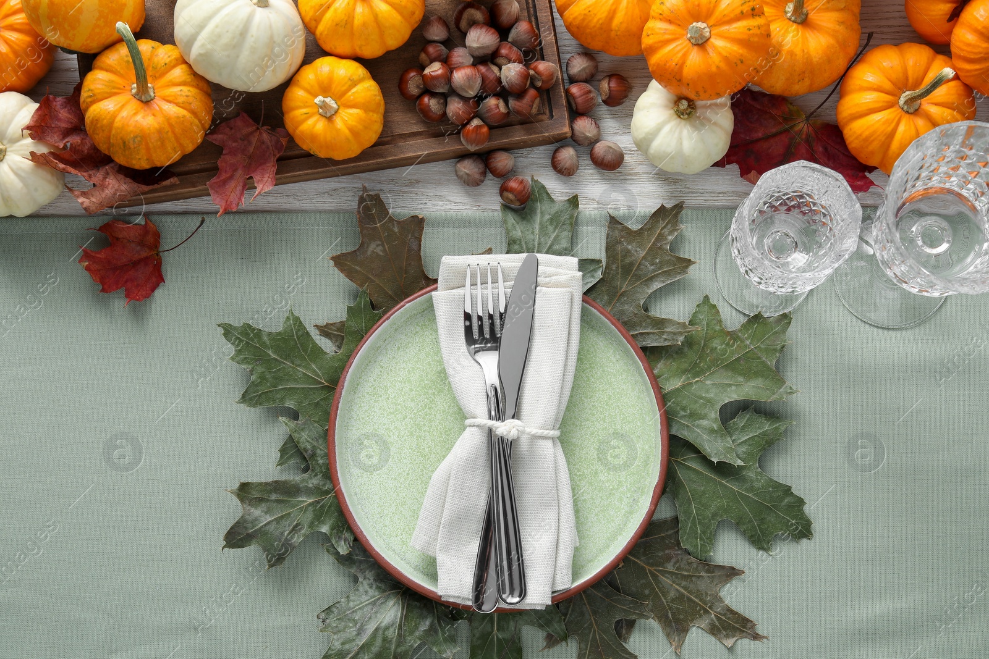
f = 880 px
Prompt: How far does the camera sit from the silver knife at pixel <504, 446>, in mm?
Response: I'd estimate 521 millimetres.

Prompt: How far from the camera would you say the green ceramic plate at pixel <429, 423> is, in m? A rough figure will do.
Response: Roughly 0.56 metres from the viewpoint.

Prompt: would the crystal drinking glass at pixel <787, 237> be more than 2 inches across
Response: Yes.

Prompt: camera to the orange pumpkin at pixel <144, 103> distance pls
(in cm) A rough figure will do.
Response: Approximately 54 centimetres.

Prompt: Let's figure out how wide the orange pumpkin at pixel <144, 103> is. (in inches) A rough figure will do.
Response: The orange pumpkin at pixel <144, 103>: about 3 inches.

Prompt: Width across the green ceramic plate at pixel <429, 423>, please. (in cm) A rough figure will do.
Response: Approximately 21 centimetres.

